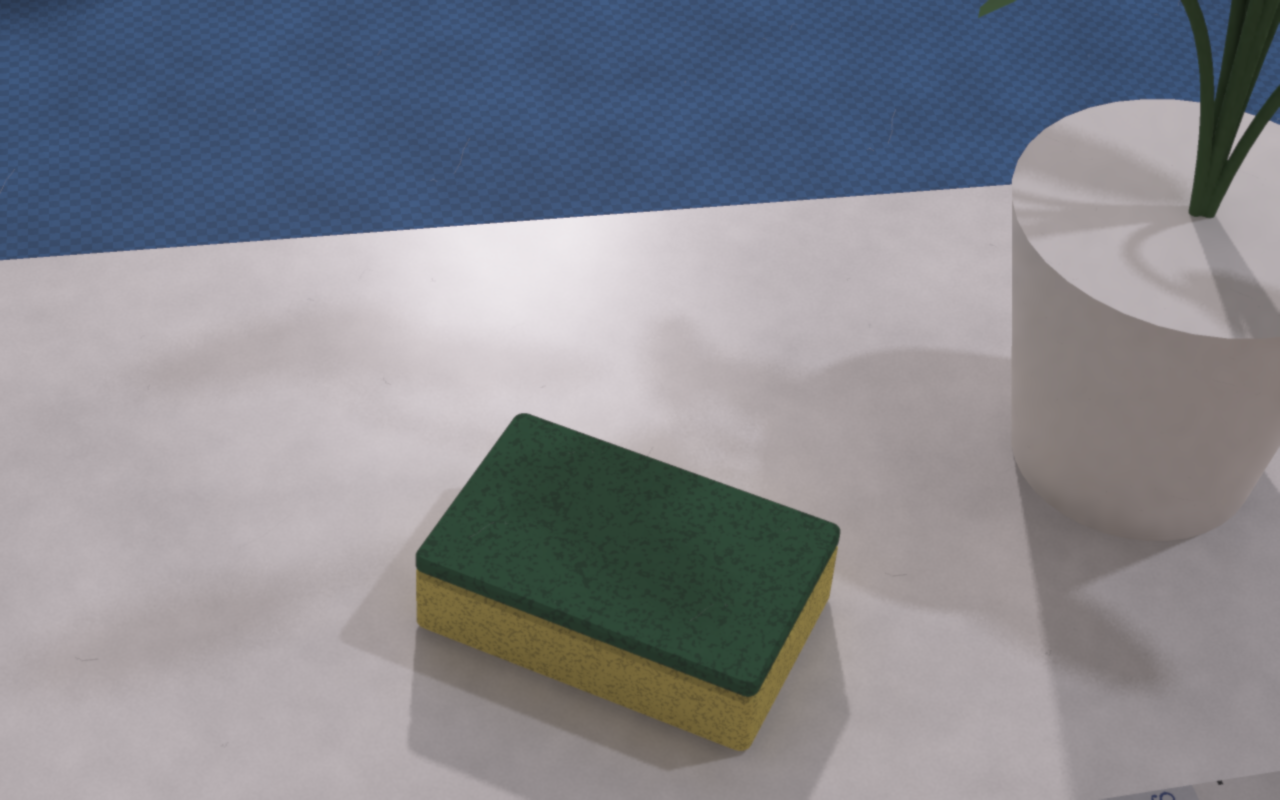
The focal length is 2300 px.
quick q: point (354, 12) farther from cam than the sponge near (627, 578)? True or false?
=> True
How far would I have to move to get from point (354, 12) to point (439, 476) in a straight line (m)?
=> 1.37 m
How far is point (1066, 184) from the sponge near (627, 578) (m)?
=> 0.18 m
From the camera's point of view, how much farther is point (368, 169) than point (521, 463) (m)?
=> 1.19 m
